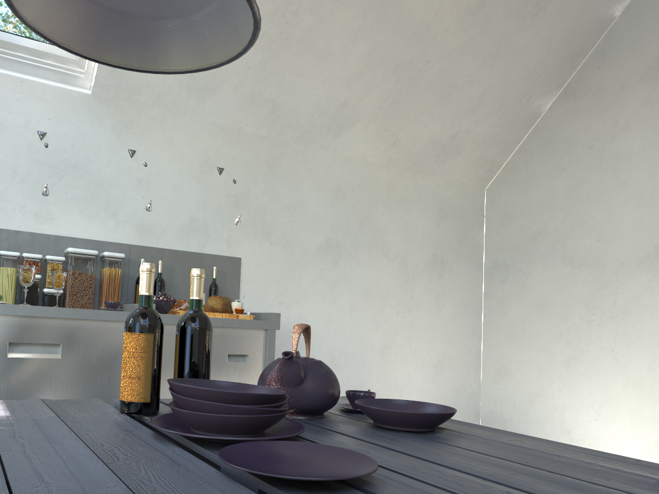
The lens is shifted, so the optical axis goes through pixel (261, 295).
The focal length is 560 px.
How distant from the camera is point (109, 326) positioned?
113 inches

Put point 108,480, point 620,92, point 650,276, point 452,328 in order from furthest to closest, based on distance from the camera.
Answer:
point 452,328, point 620,92, point 650,276, point 108,480

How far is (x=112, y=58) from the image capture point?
45.2 inches

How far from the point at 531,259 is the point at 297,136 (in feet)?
7.17

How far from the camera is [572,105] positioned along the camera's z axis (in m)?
4.37

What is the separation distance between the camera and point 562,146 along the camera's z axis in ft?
14.5

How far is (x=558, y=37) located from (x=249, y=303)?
2.98 m

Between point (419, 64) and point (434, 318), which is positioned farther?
point (434, 318)

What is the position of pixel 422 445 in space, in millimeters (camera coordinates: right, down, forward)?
(312, 292, 1091)

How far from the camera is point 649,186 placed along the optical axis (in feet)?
12.6

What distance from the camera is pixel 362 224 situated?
172 inches

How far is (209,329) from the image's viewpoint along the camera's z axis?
1.35 m

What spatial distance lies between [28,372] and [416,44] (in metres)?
3.20

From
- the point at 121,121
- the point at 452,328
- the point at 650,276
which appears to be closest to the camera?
the point at 121,121

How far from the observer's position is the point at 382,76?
3897 mm

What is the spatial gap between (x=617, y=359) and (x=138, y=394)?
3872 mm

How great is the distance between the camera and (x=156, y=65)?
1168 millimetres

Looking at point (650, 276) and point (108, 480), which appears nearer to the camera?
point (108, 480)

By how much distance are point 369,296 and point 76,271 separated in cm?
224

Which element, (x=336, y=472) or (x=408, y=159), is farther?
(x=408, y=159)

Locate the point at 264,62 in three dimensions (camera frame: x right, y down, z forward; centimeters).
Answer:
(5, -148, 357)

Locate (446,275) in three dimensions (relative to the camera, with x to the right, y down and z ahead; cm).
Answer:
(158, -16, 478)

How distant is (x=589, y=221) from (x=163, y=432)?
4124 millimetres
